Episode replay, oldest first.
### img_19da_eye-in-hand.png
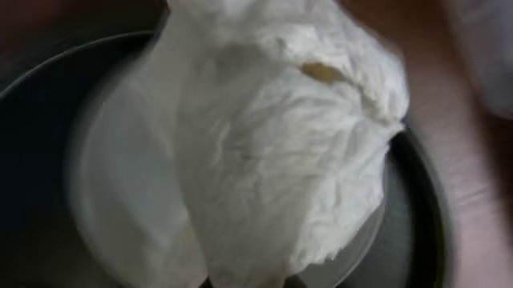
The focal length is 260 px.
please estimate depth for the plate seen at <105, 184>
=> approx. 175 mm
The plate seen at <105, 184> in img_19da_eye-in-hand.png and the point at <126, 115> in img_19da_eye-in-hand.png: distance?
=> approx. 52 mm
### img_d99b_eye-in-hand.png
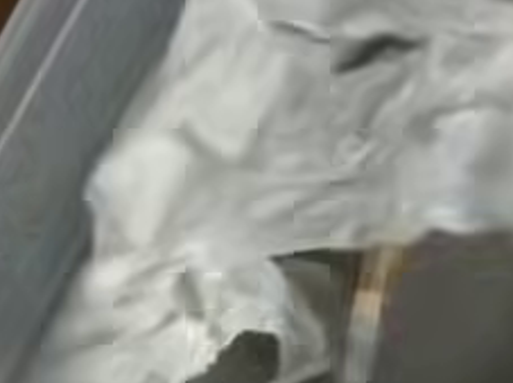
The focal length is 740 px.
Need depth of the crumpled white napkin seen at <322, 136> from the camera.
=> approx. 228 mm
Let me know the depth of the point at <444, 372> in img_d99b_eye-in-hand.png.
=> approx. 233 mm
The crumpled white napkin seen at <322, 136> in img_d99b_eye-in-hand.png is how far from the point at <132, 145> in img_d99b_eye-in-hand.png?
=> approx. 58 mm
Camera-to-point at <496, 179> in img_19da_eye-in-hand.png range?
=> approx. 178 mm
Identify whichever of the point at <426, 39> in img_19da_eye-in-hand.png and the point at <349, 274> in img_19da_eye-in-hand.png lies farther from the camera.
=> the point at <349, 274> in img_19da_eye-in-hand.png
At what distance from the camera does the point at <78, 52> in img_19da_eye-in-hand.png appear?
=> approx. 147 mm
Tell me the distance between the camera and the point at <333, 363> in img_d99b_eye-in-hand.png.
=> approx. 234 mm
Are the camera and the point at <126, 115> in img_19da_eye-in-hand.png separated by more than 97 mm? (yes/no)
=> yes
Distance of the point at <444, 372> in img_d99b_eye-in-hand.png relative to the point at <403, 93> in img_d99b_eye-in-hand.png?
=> approx. 87 mm
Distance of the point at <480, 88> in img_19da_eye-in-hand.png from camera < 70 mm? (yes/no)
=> no
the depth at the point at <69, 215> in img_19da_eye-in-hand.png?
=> approx. 183 mm
